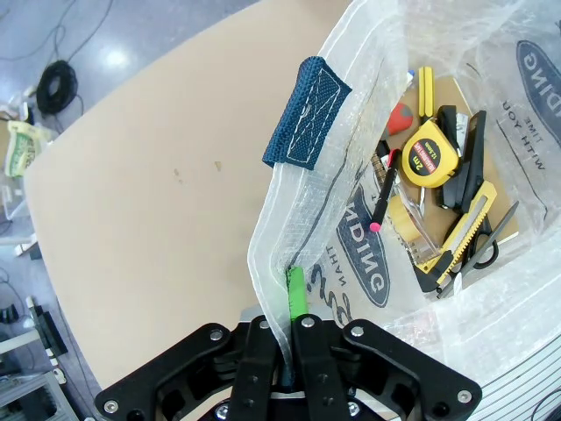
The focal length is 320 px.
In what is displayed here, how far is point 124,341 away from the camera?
1.370 ft

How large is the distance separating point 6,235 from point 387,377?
2.515 metres

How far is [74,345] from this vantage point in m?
1.557

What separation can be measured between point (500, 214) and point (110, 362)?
592 mm

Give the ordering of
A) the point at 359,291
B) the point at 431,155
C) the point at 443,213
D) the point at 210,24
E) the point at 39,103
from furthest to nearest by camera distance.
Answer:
1. the point at 39,103
2. the point at 210,24
3. the point at 443,213
4. the point at 431,155
5. the point at 359,291

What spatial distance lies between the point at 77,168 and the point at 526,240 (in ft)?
2.101

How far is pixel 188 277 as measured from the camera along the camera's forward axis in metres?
0.394

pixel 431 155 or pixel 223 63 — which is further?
pixel 223 63

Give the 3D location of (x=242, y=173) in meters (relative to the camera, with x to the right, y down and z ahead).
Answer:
(-0.045, -0.050, 0.378)

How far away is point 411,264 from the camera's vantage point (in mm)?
302

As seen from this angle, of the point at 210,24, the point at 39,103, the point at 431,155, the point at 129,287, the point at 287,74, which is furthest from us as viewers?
the point at 39,103

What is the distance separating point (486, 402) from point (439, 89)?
0.423m

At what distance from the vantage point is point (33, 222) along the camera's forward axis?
45.5 centimetres

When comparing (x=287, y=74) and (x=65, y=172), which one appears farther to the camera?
(x=65, y=172)

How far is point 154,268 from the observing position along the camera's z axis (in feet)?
1.323

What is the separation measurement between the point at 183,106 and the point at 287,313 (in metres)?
0.352

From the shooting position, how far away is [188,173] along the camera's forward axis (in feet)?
1.285

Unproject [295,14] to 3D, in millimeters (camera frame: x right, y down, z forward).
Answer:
(21, -263, 361)

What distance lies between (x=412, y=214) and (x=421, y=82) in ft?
0.481

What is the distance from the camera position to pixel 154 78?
1.314 ft

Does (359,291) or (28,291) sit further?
(28,291)

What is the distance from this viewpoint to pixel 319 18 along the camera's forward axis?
35.6cm

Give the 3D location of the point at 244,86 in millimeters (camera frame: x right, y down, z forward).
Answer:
(-44, -161, 376)
